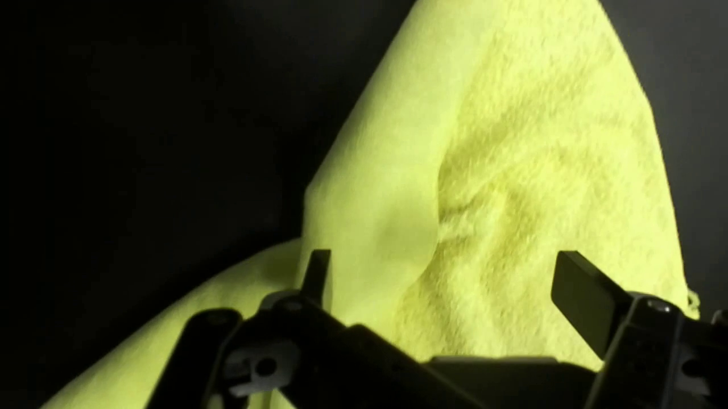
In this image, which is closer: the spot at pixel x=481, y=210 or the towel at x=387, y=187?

towel at x=387, y=187

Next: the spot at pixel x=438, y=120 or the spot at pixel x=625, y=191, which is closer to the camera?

spot at pixel x=438, y=120

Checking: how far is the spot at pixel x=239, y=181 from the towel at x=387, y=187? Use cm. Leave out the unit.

7.3

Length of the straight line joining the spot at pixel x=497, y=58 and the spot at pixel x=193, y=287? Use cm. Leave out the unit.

19.1

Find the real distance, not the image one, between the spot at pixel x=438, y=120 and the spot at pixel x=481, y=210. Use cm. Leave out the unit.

6.1

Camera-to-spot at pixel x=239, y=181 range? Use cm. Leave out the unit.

20.3

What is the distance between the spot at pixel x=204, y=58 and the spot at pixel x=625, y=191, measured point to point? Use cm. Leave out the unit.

23.5

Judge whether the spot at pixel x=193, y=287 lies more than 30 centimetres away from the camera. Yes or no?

no

